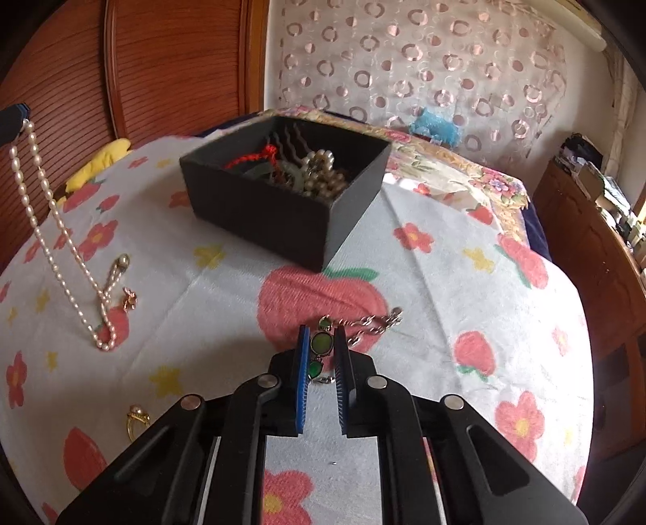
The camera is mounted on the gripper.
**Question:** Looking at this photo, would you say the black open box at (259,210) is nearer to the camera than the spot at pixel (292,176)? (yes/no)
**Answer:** Yes

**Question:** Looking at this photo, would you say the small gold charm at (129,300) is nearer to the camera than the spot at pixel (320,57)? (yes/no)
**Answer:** Yes

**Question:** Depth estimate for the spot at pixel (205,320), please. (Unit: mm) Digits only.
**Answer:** 135

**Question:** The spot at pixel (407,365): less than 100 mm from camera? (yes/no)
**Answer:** No

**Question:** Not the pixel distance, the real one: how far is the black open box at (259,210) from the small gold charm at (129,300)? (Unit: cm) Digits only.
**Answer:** 11.0

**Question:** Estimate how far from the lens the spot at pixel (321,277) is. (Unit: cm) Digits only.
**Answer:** 16.3

